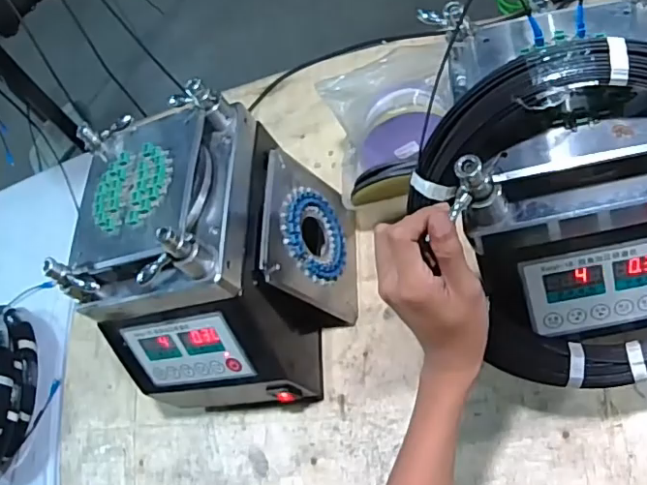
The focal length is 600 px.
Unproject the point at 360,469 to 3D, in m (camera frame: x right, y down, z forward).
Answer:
(0.030, 0.263, 0.664)

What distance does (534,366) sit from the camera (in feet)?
1.624

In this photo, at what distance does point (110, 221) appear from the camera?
0.606 m

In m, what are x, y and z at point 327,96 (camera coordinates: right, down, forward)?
(0.000, -0.176, 0.718)

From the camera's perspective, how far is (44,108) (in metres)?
1.147

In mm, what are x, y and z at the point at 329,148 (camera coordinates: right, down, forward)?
(7, -137, 880)

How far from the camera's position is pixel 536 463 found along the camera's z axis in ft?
1.876

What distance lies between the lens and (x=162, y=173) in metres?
0.599

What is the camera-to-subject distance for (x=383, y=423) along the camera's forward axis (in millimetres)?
675

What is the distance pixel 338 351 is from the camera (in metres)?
0.731

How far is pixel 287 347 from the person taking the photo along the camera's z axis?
75.7 cm

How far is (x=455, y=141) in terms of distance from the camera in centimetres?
42.1
